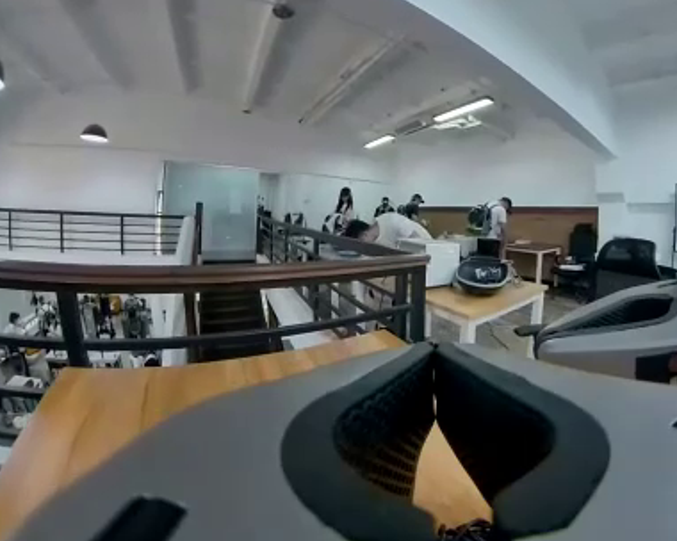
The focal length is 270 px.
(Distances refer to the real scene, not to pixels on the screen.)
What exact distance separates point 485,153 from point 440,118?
1.339 metres

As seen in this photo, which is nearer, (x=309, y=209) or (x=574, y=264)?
(x=574, y=264)

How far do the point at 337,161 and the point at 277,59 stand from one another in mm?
2496

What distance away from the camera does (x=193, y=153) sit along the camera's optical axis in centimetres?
515.4

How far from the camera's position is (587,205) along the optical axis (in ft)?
8.971

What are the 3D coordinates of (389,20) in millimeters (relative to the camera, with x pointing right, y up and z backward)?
(154, 1155, -917)

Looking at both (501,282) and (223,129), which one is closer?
(501,282)

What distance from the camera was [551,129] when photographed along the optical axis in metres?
2.951

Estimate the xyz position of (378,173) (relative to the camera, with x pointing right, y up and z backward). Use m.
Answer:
(0.826, 2.155, -5.732)

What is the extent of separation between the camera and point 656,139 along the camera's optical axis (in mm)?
1553

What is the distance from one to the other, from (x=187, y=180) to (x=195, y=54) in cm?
252.6

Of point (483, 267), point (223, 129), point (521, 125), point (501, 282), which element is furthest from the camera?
point (223, 129)

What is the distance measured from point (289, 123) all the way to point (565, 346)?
6396mm

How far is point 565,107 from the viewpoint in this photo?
136.0 centimetres

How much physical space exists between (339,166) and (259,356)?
543.9 cm

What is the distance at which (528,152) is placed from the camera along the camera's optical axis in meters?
3.407

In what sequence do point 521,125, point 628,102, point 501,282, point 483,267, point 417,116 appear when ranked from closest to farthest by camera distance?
point 501,282 < point 483,267 < point 628,102 < point 521,125 < point 417,116

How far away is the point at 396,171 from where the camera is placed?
5598 millimetres

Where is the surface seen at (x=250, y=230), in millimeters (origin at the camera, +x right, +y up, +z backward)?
(-1948, 826, -6076)

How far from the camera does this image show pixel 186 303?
14.281 feet

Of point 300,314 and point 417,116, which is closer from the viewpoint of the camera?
point 300,314

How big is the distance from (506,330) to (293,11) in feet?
12.211

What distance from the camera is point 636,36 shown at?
3.103 feet
